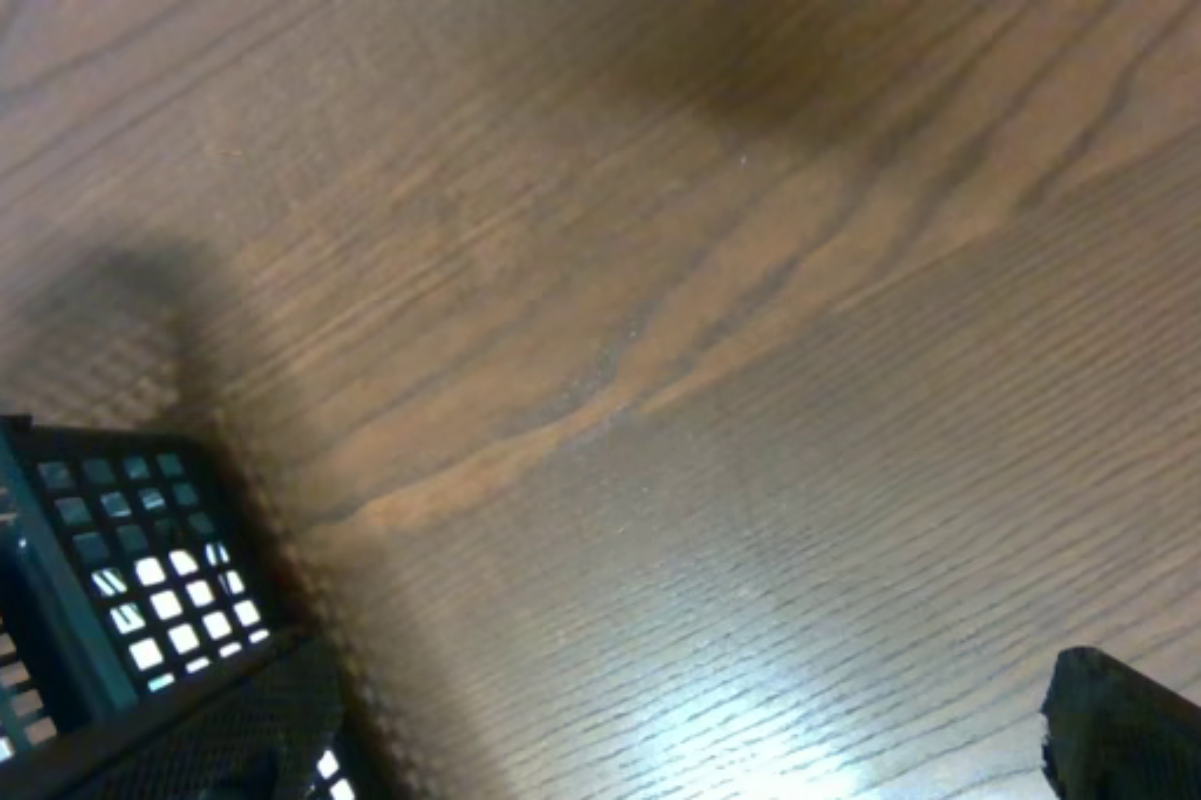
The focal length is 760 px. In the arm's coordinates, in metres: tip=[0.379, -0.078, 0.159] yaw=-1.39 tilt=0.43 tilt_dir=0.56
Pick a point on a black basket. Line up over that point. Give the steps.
Black basket: pixel (106, 587)
Where the gripper would land: (769, 508)
Gap right in the picture ≈ -0.190 m
Gap up in the picture ≈ -0.020 m
Picture right, in the arm's axes = (cos(yaw), sin(yaw)) = (cos(-1.39), sin(-1.39)) = (0.180, -0.984)
Picture up, in the arm's axes = (-sin(yaw), cos(yaw)) = (0.984, 0.180)
Move = gap right × picture right + gap up × picture up = -0.190 × (0.180, -0.984) + (-0.020) × (0.984, 0.180) = (-0.054, 0.183) m
Target = tip + move = (0.379, -0.078) + (-0.054, 0.183) = (0.325, 0.105) m
Length of the move = √((-0.054)² + 0.183²) = 0.191 m
Lined up before moving (within 0.02 m)? 0.191 ≥ 0.02, so no
